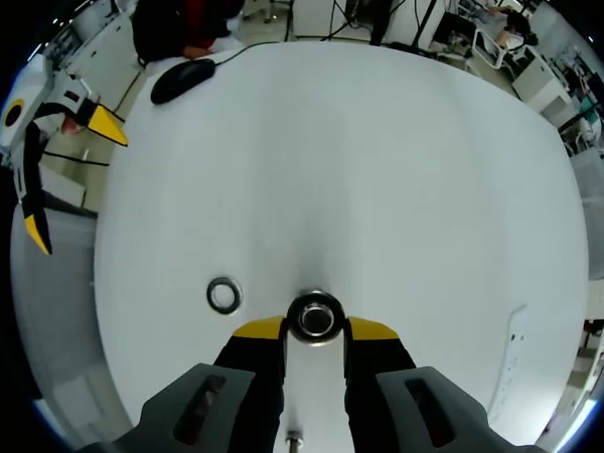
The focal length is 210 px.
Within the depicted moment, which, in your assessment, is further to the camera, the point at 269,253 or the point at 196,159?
the point at 196,159

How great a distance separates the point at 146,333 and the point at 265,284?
0.159 m

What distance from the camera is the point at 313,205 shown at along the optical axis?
0.195 meters

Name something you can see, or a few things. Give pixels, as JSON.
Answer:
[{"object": "shiny steel ring washer", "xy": [315, 317]}]

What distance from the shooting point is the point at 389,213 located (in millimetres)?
192

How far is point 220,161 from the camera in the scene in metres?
0.207

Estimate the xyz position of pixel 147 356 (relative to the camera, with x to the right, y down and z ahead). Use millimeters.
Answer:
(-180, 150, 163)

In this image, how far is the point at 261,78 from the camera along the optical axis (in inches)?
9.16

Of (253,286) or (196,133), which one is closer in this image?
(253,286)

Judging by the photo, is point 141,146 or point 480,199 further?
point 141,146

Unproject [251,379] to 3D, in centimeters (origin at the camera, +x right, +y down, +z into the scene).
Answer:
(-1.6, 4.8, 5.3)

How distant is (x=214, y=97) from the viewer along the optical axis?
0.748 feet

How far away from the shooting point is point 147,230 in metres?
0.193

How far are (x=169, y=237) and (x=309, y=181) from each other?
0.154 m

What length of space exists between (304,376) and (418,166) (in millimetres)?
243

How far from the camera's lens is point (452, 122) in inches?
8.58

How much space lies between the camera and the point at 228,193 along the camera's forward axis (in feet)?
0.653

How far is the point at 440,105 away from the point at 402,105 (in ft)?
0.242
